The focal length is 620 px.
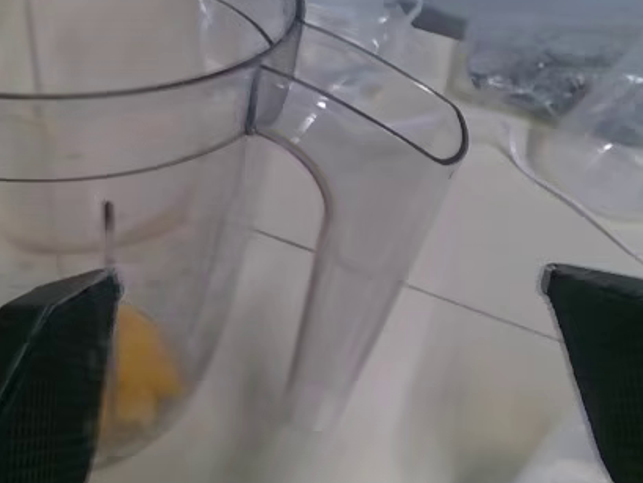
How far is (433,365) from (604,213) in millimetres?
212

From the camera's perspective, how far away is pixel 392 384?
0.305 m

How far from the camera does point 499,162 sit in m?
0.475

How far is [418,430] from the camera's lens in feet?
0.955

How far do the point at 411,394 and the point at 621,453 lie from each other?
22.5cm

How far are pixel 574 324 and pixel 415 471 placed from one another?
0.199 metres

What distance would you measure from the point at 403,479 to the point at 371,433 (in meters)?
0.024

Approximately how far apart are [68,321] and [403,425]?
23.8 centimetres

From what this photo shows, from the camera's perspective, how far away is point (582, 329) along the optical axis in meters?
0.094

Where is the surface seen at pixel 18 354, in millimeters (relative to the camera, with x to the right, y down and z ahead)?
(-33, 12, 64)

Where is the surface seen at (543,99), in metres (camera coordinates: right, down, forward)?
(0.164, -0.106, 0.485)

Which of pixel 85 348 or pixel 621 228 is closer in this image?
pixel 85 348

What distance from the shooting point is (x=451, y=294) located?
1.155 feet

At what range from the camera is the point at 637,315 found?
0.081 meters

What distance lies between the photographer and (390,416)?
292mm

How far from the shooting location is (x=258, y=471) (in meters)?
0.257

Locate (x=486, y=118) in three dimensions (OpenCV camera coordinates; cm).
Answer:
(12.9, -9.7, 51.0)

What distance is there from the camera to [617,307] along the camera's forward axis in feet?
0.280

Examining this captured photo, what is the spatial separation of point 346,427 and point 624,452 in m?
0.210
